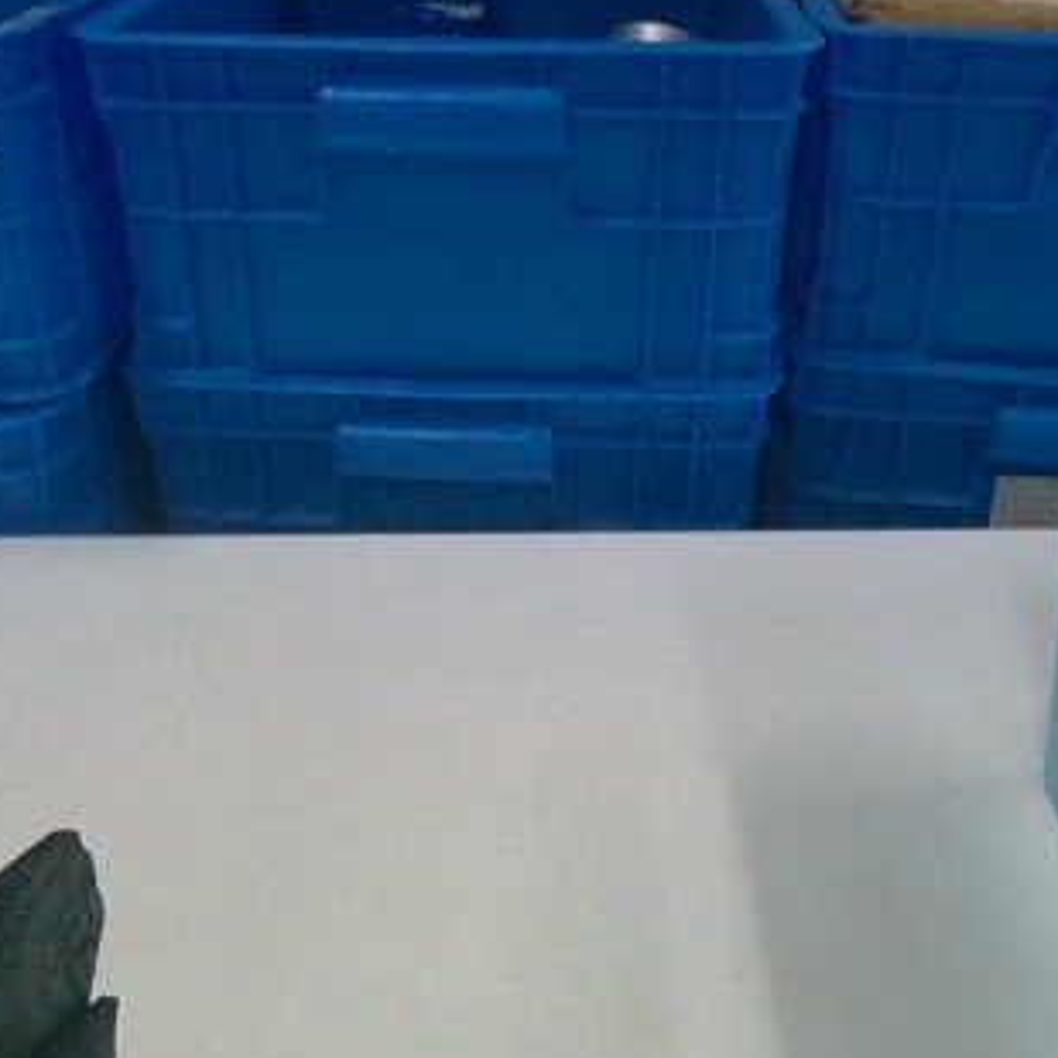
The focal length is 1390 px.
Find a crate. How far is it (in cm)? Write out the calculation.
Pixel: (542, 203)
Endpoints: (118, 148), (789, 148)
Size in the image = 789 - 118 = 671 px
Actual size ≈ 28.6 cm
Distance from the camera = focal length * actual size / size in the image = 1390 * 28.6 / 671 = 59.2 cm
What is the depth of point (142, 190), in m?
0.600
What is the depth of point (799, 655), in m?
0.544
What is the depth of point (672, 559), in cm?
60.5
